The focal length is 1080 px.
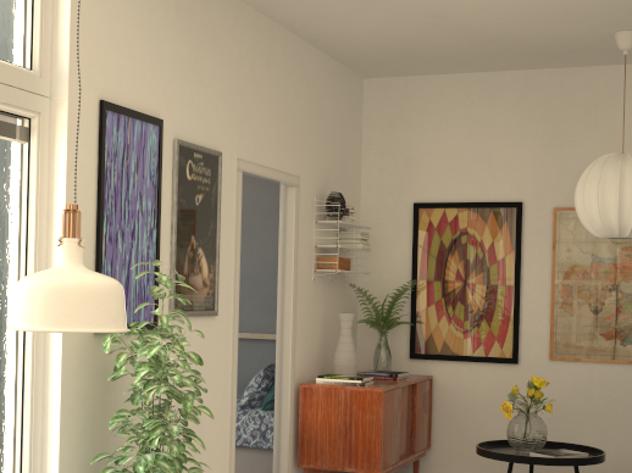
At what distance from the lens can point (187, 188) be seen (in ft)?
17.6

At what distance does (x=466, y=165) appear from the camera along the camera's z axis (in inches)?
308

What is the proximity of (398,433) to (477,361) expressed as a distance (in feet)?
3.40

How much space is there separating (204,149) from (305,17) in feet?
4.18

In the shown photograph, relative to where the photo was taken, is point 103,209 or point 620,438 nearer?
point 103,209

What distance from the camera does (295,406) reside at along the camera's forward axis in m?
6.84

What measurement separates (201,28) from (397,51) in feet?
6.58

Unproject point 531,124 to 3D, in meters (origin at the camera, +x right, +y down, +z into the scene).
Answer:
(1.50, -0.77, 7.69)

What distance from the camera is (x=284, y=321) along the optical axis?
677cm

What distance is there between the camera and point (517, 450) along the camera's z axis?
6.64 metres

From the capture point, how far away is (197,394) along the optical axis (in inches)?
179

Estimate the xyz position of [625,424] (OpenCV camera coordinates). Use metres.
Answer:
(2.08, 1.27, 7.35)

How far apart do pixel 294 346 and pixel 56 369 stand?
262 centimetres

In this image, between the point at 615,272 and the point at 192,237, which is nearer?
the point at 192,237

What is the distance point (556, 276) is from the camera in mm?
7549

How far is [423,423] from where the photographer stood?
7.57 metres

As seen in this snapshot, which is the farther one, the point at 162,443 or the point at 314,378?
the point at 314,378

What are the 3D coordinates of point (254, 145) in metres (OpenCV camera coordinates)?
(-0.35, -0.52, 6.20)

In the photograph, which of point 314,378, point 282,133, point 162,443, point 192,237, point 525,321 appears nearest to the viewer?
point 162,443

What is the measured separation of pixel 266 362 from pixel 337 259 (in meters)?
1.51

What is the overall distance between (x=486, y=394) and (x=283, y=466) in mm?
1735

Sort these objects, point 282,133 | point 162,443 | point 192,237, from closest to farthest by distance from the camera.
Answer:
point 162,443 → point 192,237 → point 282,133

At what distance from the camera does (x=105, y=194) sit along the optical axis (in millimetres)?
4632
